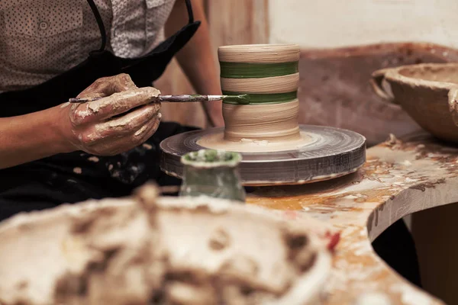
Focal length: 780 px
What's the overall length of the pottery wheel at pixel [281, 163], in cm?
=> Looks like 22.5 centimeters.
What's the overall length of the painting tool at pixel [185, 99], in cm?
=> Looks like 20.7 centimeters.
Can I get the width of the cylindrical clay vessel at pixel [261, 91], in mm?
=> That'd be about 88 millimeters.
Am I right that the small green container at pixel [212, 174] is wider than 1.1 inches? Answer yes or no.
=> yes
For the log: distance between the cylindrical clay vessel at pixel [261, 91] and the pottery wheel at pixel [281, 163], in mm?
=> About 115 millimeters.
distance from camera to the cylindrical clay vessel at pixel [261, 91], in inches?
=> 36.0 inches, roughly.
